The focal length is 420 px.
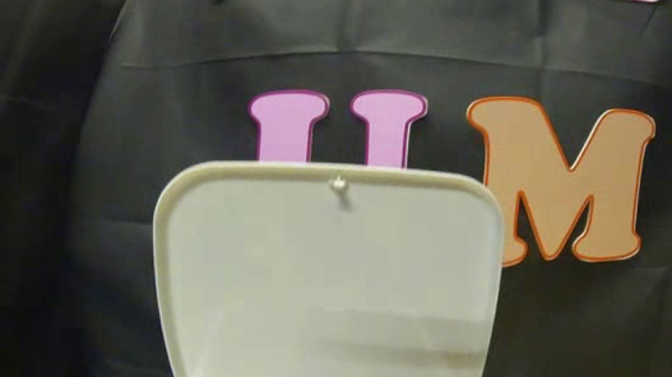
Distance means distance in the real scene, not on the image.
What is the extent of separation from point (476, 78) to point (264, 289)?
0.528 metres

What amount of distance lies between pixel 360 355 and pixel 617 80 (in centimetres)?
62.6

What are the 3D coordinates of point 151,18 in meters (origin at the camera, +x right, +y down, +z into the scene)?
(-0.419, -0.423, 0.746)

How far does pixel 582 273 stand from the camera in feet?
1.786

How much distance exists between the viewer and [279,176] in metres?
0.188

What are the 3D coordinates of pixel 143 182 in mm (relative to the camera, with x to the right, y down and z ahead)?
(-380, -19, 730)

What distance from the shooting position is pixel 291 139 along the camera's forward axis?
0.657m

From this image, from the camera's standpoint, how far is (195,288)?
0.642ft

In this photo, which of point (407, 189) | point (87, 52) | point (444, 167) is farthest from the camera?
point (87, 52)

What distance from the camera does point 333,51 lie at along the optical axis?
0.643m

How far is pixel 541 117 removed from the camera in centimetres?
54.7

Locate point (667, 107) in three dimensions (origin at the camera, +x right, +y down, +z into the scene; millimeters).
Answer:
(543, -173, 495)

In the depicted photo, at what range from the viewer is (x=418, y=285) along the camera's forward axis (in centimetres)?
20.2

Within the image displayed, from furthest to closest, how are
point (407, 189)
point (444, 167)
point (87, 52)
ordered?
point (87, 52), point (444, 167), point (407, 189)

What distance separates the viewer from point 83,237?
746mm

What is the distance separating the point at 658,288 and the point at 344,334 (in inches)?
24.76

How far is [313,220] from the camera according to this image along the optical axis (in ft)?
0.634

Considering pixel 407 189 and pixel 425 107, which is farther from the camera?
pixel 425 107

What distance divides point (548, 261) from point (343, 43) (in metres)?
0.527

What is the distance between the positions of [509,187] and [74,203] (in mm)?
837

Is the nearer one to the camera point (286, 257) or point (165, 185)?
point (286, 257)

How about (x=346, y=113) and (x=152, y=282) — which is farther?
(x=152, y=282)

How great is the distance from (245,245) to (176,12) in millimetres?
768
